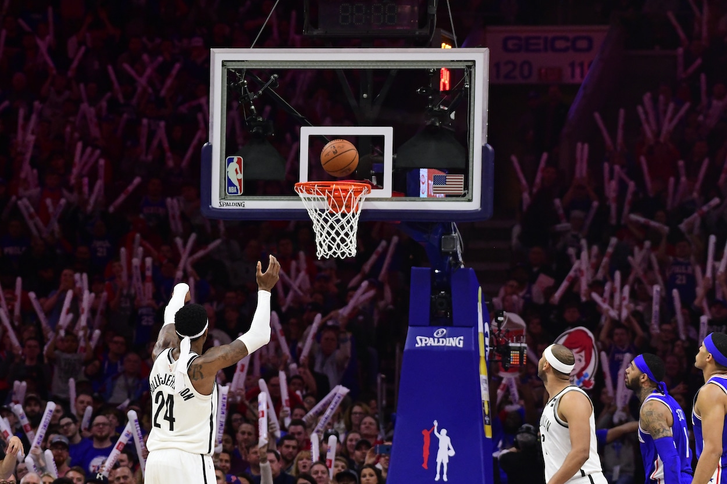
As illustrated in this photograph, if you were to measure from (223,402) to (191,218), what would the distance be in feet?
30.3

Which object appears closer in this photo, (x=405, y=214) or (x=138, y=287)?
(x=405, y=214)

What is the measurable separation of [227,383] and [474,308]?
7.14 meters

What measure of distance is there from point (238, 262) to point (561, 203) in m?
4.28

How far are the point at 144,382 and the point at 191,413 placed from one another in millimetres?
11670

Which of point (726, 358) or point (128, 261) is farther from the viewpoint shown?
point (128, 261)

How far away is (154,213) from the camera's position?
1099 inches

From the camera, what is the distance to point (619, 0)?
33812mm

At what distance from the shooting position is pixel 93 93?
3062cm

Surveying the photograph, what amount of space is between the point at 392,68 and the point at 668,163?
526 inches

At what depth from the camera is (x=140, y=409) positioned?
2237 centimetres

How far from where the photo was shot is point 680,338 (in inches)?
912

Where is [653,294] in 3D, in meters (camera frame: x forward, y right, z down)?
(24.59, 3.36, 0.61)

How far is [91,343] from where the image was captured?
2472cm

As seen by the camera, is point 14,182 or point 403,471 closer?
point 403,471

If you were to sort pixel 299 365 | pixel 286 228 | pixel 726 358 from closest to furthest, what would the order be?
pixel 726 358 < pixel 299 365 < pixel 286 228

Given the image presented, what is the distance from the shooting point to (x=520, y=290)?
82.3 ft

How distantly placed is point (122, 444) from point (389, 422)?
661 cm

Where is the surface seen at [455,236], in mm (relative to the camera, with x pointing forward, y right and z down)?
(16672, 720, -46)

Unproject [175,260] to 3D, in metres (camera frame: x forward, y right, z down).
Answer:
(27.16, -2.41, 0.24)

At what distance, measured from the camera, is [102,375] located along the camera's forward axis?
24.5 m

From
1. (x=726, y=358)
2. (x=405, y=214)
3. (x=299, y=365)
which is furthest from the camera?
(x=299, y=365)

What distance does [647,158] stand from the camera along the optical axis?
2912cm
